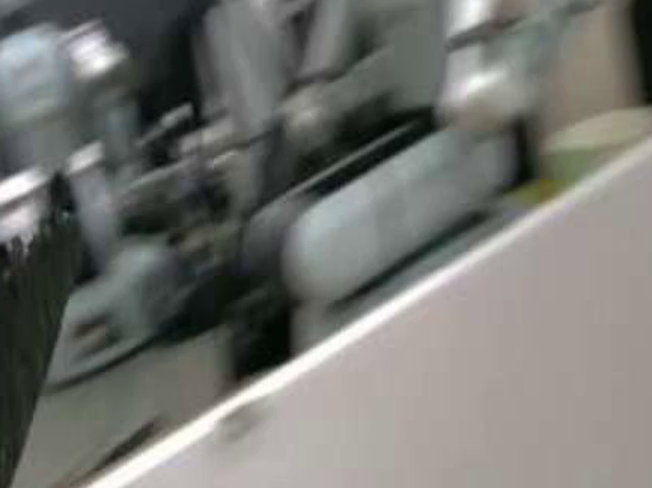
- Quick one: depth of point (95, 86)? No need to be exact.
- ~2.4m.
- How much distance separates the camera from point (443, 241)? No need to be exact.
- ~1.4m.
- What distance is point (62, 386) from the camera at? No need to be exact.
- ~2.3m.
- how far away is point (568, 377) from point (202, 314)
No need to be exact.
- ~1.8m.
